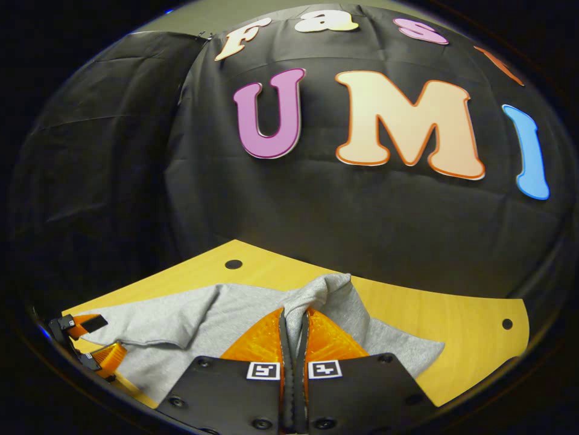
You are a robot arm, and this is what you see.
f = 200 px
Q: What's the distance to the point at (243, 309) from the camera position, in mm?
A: Roughly 382 millimetres
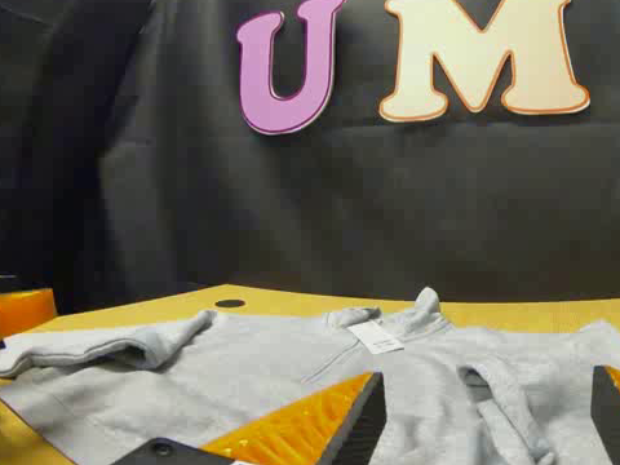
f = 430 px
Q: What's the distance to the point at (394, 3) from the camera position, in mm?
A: Roughly 680 millimetres
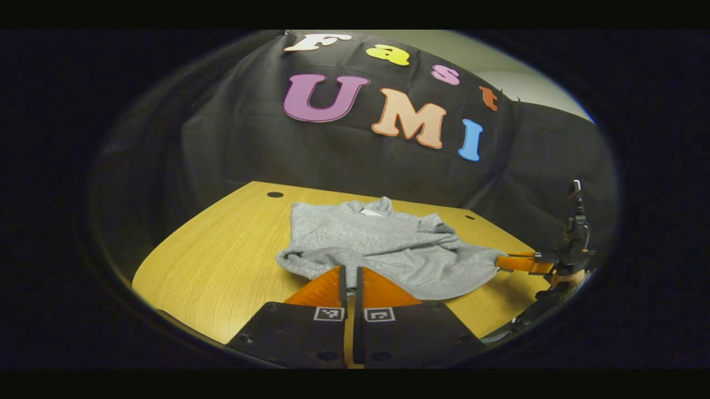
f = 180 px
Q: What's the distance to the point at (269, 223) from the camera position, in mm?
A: Roughly 389 millimetres
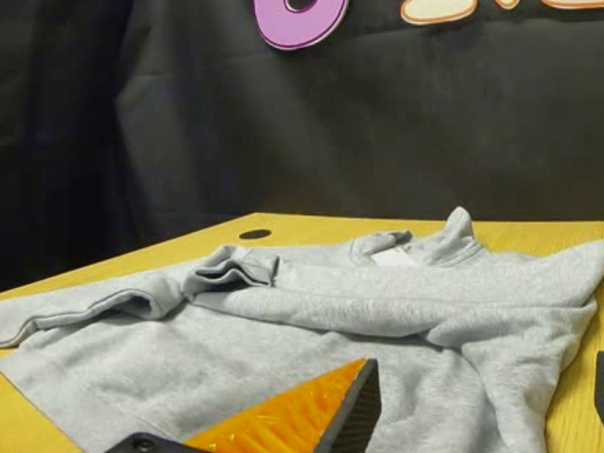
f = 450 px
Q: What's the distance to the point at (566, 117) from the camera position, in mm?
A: Roughly 512 millimetres
